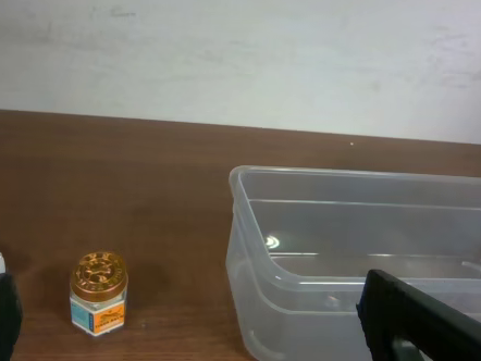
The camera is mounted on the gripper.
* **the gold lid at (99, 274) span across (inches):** 1.5
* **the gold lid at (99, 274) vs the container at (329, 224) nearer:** gold lid
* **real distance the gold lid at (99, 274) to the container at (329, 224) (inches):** 8.8
